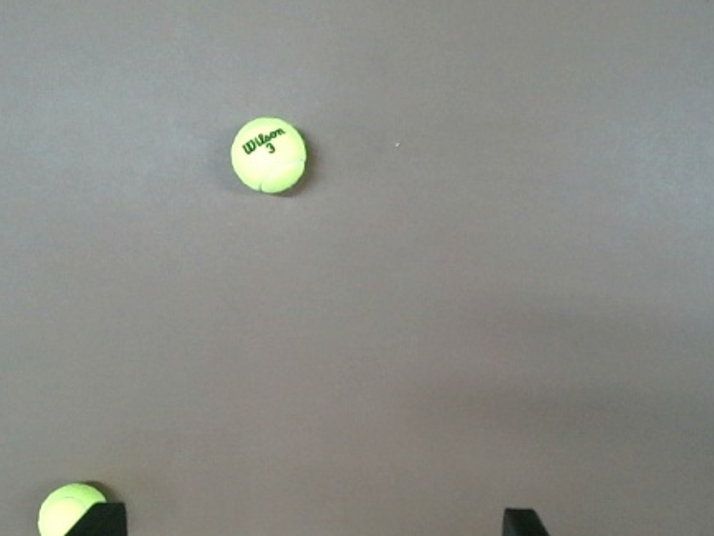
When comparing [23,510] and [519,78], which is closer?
[519,78]

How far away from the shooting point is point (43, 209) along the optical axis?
645 millimetres

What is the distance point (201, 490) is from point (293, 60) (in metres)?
0.454

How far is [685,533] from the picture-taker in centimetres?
66.3

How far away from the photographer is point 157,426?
0.663m

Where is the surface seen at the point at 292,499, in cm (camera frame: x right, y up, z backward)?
(-6.9, -24.7, -66.7)

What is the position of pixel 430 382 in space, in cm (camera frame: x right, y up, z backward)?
(7.6, -11.9, -65.4)

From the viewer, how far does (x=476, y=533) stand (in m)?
0.667

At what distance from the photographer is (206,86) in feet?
2.077

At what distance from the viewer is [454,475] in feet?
2.172

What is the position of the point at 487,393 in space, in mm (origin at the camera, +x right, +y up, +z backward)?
(135, -131, -654)

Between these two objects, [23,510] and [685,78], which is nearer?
[685,78]

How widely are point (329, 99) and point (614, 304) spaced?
13.86 inches

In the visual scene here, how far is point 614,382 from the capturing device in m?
0.651

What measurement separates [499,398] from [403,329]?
0.404 feet

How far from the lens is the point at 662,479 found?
0.659 meters

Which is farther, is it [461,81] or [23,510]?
[23,510]

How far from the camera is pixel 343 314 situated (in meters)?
0.650

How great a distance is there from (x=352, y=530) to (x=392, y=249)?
304mm

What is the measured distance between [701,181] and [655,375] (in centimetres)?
20.0

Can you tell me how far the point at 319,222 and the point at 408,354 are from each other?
162 millimetres
